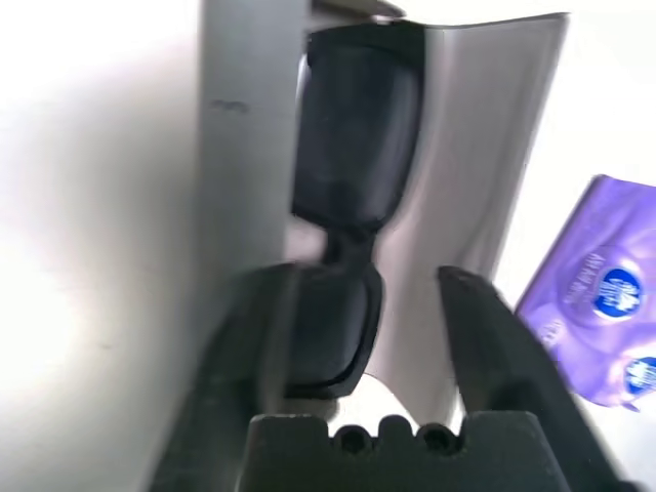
pixel 566,66 z distance from camera: 19.1 cm.
depth at pixel 558,155: 21.4 cm.
pixel 181,211 depth: 12.7 cm.
pixel 37,182 observed depth: 10.5 cm.
Euclidean distance pixel 127,246 to pixel 411,333: 11.1 cm.
viewer distance to pixel 411,333: 16.6 cm.
pixel 127,246 camera depth: 12.3 cm.
real distance pixel 181,211 to pixel 558,155: 19.5 cm.
